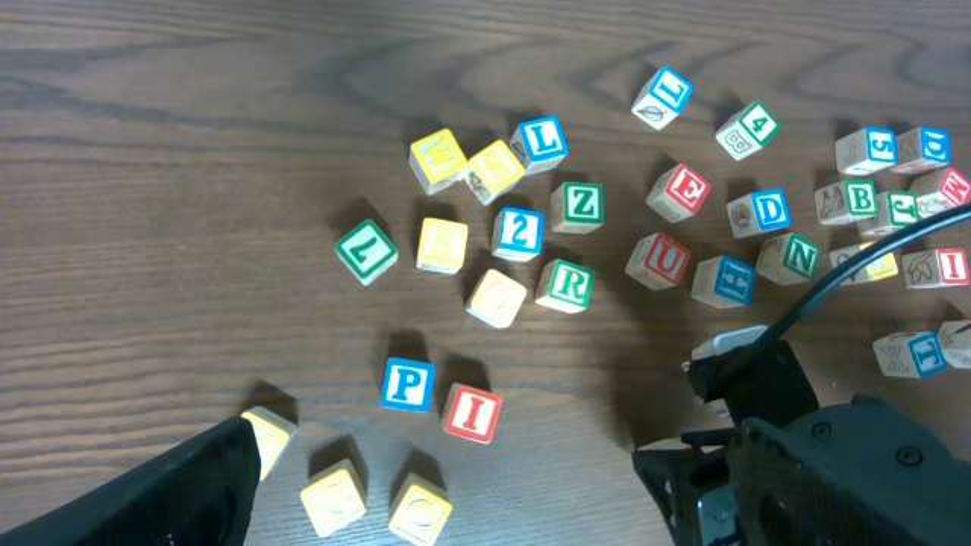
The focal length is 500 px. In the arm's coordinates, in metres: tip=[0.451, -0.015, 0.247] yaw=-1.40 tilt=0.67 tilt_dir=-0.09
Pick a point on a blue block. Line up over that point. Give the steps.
Blue block: pixel (410, 373)
Going straight down, the gripper lands at: (413, 392)
Error right in the picture ≈ -0.002 m
Error up in the picture ≈ 0.012 m
Picture right, in the arm's axes = (cos(yaw), sin(yaw)) = (cos(-1.40), sin(-1.40)) = (0.170, -0.985)
Picture up, in the arm's axes = (-sin(yaw), cos(yaw)) = (0.985, 0.170)
Move = error right · picture right + error up · picture up = -0.002 · (0.170, -0.985) + 0.012 · (0.985, 0.170) = (0.011, 0.004) m
Target = tip + move = (0.451, -0.015) + (0.011, 0.004) = (0.462, -0.011) m
Length of the move = √(0.011² + 0.004²) = 0.012 m
Already lined up (within 0.02 m)? 0.012 < 0.02, so yes
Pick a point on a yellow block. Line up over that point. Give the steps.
Yellow block: pixel (331, 498)
Going straight down, the gripper lands at: (413, 392)
Error right in the picture ≈ -0.046 m
Error up in the picture ≈ -0.062 m
Picture right, in the arm's axes = (cos(yaw), sin(yaw)) = (cos(-1.40), sin(-1.40)) = (0.170, -0.985)
Picture up, in the arm's axes = (-sin(yaw), cos(yaw)) = (0.985, 0.170)
Move = error right · picture right + error up · picture up = -0.046 · (0.170, -0.985) + (-0.062) · (0.985, 0.170) = (-0.069, 0.035) m
Target = tip + move = (0.451, -0.015) + (-0.069, 0.035) = (0.382, 0.020) m
Length of the move = √((-0.069)² + 0.035²) = 0.077 m
Already lined up (within 0.02 m)? 0.077 ≥ 0.02, so no
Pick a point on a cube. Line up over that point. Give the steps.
Cube: pixel (578, 196)
Going straight down, the gripper lands at: (413, 392)
Error right in the picture ≈ 0.111 m
Error up in the picture ≈ 0.136 m
Picture right, in the arm's axes = (cos(yaw), sin(yaw)) = (cos(-1.40), sin(-1.40)) = (0.170, -0.985)
Picture up, in the arm's axes = (-sin(yaw), cos(yaw)) = (0.985, 0.170)
Move = error right · picture right + error up · picture up = 0.111 · (0.170, -0.985) + 0.136 · (0.985, 0.170) = (0.153, -0.086) m
Target = tip + move = (0.451, -0.015) + (0.153, -0.086) = (0.604, -0.101) m
Length of the move = √(0.153² + (-0.086)²) = 0.176 m
Already lined up (within 0.02 m)? 0.176 ≥ 0.02, so no
